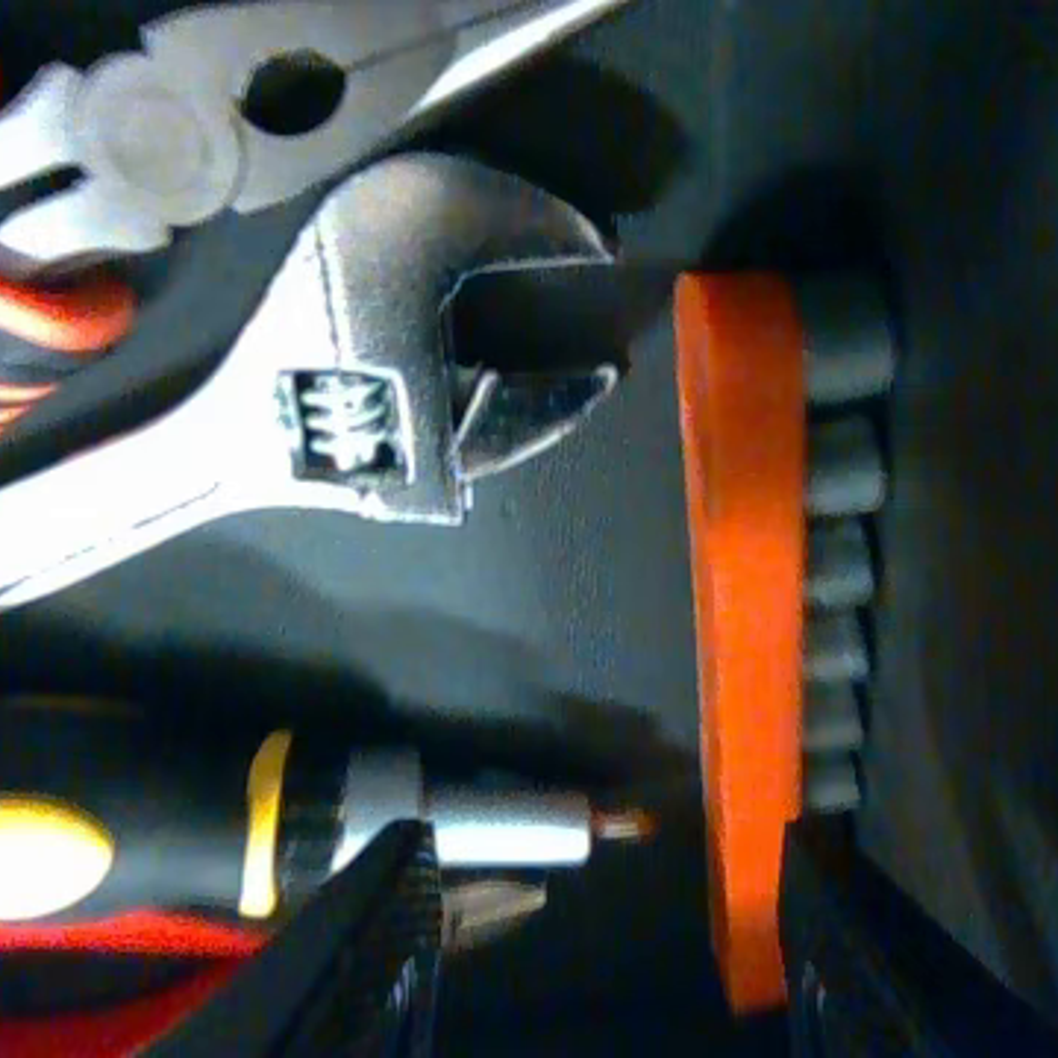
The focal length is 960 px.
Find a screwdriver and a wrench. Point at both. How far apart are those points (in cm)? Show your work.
Screwdriver: pixel (10, 809), depth ≈ 12.0 cm
Wrench: pixel (315, 427), depth ≈ 11.4 cm
Offset in the image plane ≈ 6.3 cm
Depth offset = 12.0 − 11.4 = 0.6 cm
Total distance = √(offset in the image plane² + depth offset²) = √(6.3² + 0.6²) = 6.3 cm
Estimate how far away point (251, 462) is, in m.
0.12
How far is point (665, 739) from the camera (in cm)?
14.4
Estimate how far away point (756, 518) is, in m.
0.11
